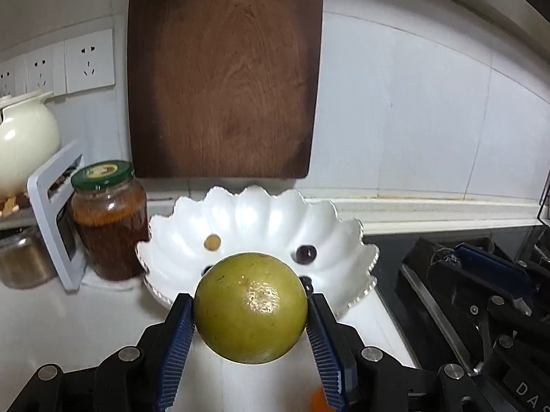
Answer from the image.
Q1. Which side of the large green-yellow citrus fruit at 250,308, left or right in the camera view, faces away from the green lid?
A1. right

Q2. If the camera rolled a full turn around its lens axis, which side of the image would the green lid be on, left or right?
A2. left

Q3. If you stood in front of the camera looking at it, would the cream teapot be on your left?
A3. no

